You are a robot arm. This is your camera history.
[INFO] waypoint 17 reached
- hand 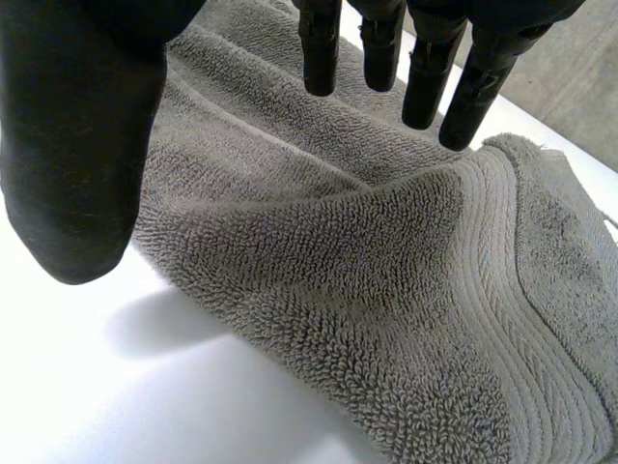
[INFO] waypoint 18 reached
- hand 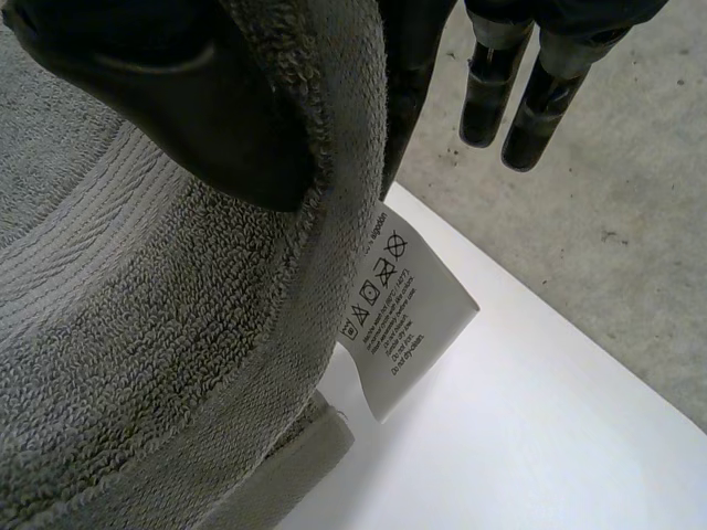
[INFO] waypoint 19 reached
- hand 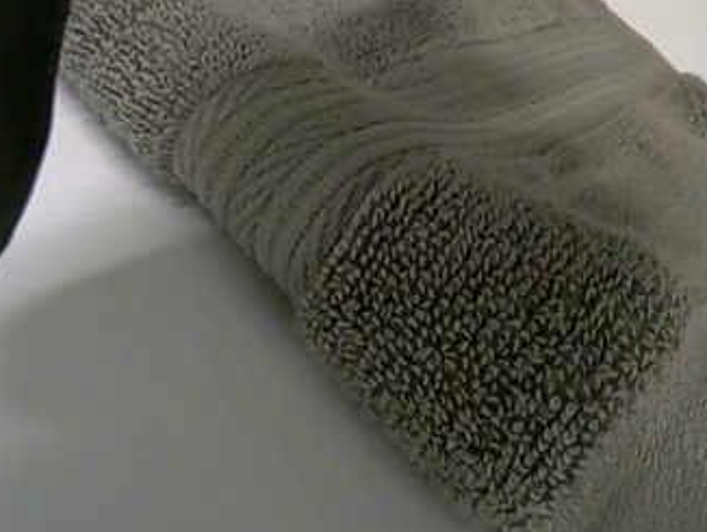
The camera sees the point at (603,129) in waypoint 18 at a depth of 471 mm.
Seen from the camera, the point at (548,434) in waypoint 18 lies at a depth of 345 mm.
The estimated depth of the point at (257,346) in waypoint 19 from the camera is 226 mm.
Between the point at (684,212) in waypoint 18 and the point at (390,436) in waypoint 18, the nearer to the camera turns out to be the point at (390,436) in waypoint 18.
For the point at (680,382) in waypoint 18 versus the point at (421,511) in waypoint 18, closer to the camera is the point at (421,511) in waypoint 18.
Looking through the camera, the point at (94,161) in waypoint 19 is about 239 mm away.
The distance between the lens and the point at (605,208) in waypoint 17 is 438 mm.
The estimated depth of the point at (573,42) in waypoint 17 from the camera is 542 mm.
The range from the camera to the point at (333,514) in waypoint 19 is 212 mm.
